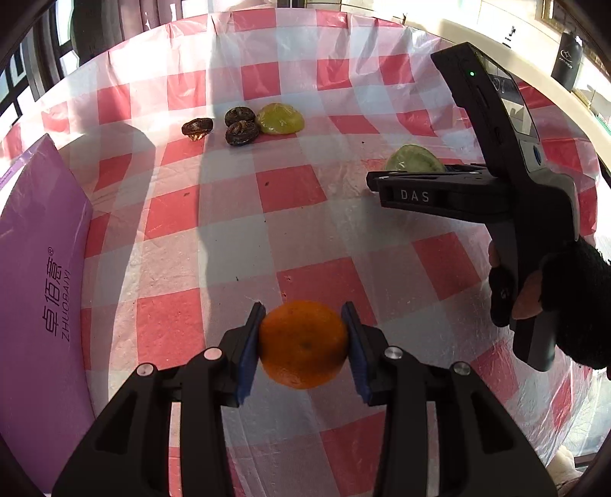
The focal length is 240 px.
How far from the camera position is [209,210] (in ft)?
0.633

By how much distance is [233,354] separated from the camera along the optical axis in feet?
0.259

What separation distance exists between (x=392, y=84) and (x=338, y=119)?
13.2cm

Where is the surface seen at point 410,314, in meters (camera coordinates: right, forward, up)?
(0.075, 0.150, -0.044)

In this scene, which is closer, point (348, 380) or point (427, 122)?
point (348, 380)

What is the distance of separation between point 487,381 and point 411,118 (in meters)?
0.360

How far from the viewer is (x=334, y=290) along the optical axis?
0.521ft

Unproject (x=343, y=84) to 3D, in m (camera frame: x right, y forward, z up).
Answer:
(0.061, 0.297, 0.260)

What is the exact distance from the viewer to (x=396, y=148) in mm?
258

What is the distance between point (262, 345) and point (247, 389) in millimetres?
22

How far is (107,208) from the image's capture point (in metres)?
0.194

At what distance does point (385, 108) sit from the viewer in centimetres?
30.3

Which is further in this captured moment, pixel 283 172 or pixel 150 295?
pixel 283 172

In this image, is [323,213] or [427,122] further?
[427,122]

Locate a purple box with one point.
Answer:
(34, 291)

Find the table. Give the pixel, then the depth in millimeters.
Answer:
[228, 236], 179 millimeters

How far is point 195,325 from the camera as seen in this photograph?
140 mm

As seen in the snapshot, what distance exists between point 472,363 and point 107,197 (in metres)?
0.398

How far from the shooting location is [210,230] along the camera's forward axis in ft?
0.596
